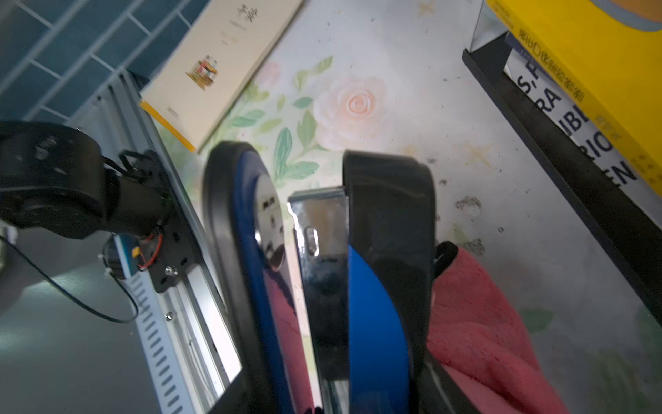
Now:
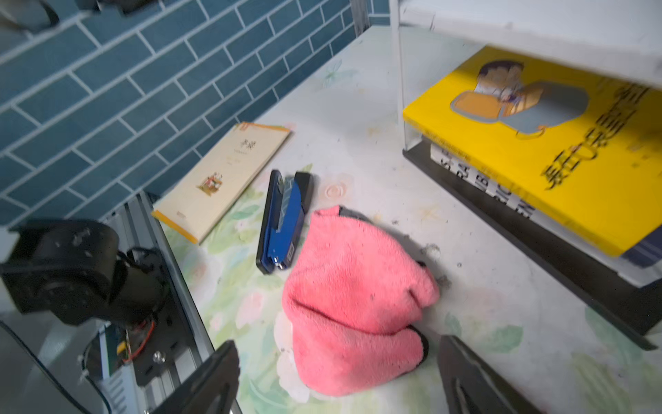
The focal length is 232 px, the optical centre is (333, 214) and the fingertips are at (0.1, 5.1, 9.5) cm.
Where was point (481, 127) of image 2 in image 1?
[627, 37]
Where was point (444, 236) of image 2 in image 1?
[492, 190]
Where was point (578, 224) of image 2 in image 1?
out of view
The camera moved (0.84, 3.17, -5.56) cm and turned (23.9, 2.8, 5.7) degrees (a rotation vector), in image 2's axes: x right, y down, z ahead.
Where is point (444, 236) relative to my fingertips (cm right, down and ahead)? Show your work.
Match in image 1: (492, 190)
Lens distortion: small
Corrected for the turn = (492, 190) rotated by (-23.9, -2.8, -5.7) degrees = (482, 273)
Shift in x = 482 - 444 = 38 px
Pixels from centre = 482 - 333 = 149 px
Depth = (focal length * move right - pixels from centre * move ahead) / shift = (232 * 0.84 - 149 * (-5.56)) / 38 = (194.88 - (-828.44)) / 38 = 1023.32 / 38 = 26.9 cm
Right of the camera = (x - centre x) * depth / focal length = (444 - 333) * 26.9 / 232 = 12.9 cm
Down from the camera = (y - centre y) * depth / focal length = (236 - 214) * 26.9 / 232 = 2.6 cm
Offset = (right, down, depth) - fingertips = (12.9, 2.6, 26.9) - (0.1, 5.1, 9.5) = (12.8, -2.5, 17.4) cm
If I closed now, would that point be between the fingertips? no
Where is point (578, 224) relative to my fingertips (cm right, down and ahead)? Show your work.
Match in image 1: out of view, so can't triangulate
Estimated depth ≈ 15.5 cm
Right of the camera = (x - centre x) * depth / focal length = (578 - 333) * 15.5 / 232 = 16.4 cm
Down from the camera = (y - centre y) * depth / focal length = (224 - 214) * 15.5 / 232 = 0.7 cm
Offset = (right, down, depth) - fingertips = (16.4, 0.7, 15.5) - (0.1, 5.1, 9.5) = (16.3, -4.4, 6.0) cm
If I closed now, would that point be between the fingertips? no
